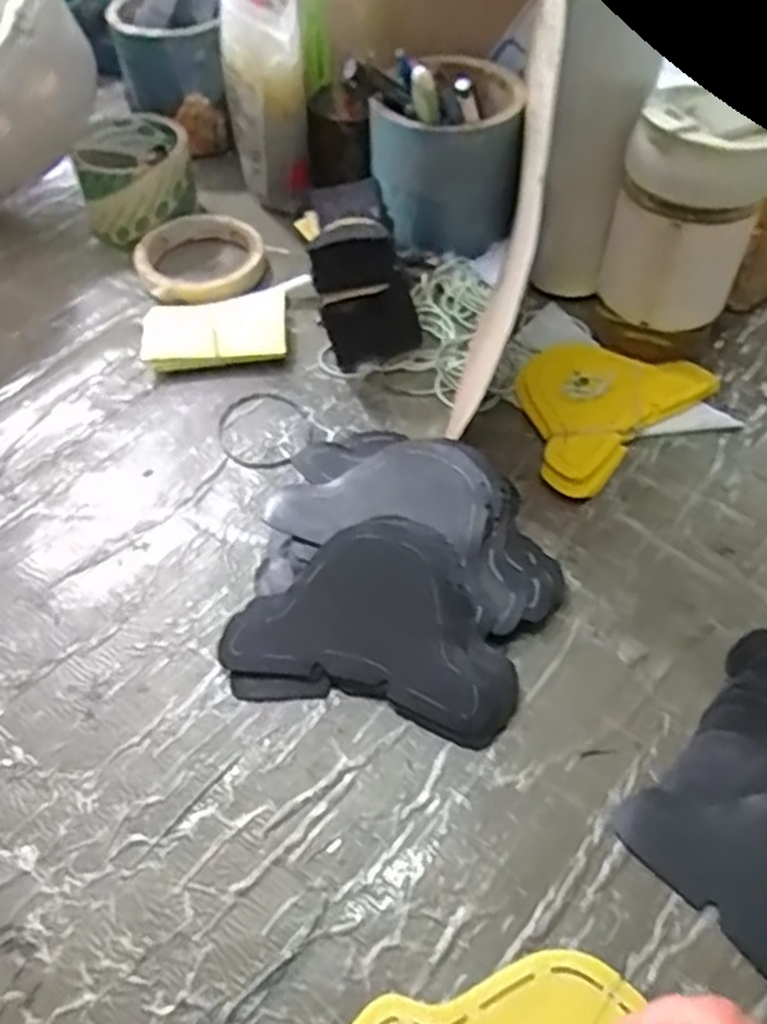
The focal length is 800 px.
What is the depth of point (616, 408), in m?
0.503
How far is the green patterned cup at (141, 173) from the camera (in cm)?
62.5
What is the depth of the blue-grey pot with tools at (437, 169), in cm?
57.4
